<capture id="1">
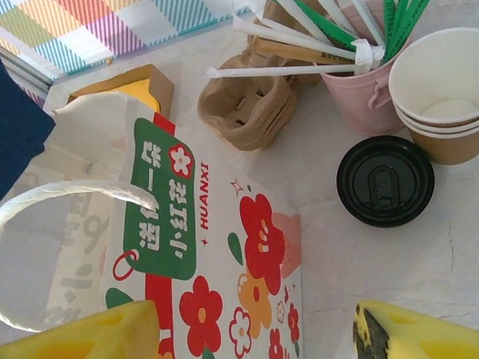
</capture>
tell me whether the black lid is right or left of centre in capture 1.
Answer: right
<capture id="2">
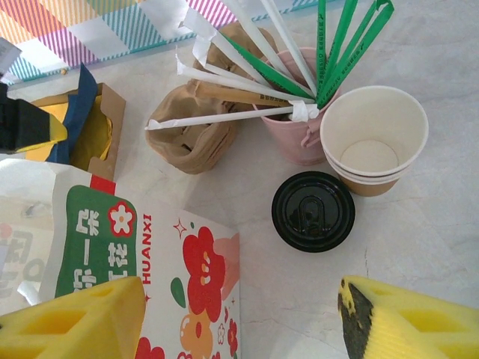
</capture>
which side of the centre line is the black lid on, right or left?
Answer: right
